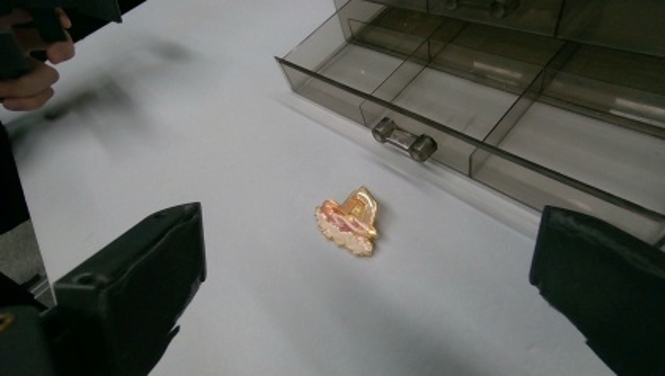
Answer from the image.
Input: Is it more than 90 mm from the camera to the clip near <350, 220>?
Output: Yes
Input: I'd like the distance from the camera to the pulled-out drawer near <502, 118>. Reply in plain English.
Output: Along the camera's viewing axis, the pulled-out drawer near <502, 118> is 180 mm out.
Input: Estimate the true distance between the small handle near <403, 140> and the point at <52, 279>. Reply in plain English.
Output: Straight-line distance, the small handle near <403, 140> to the point at <52, 279>: 236 mm.
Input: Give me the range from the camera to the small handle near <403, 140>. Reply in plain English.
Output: The distance between the lens and the small handle near <403, 140> is 176 mm.
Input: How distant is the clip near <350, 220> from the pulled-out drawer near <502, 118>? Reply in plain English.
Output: The distance of the pulled-out drawer near <502, 118> from the clip near <350, 220> is about 97 mm.
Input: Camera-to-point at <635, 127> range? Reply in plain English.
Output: Seen from the camera, the point at <635, 127> lies at a depth of 158 mm.
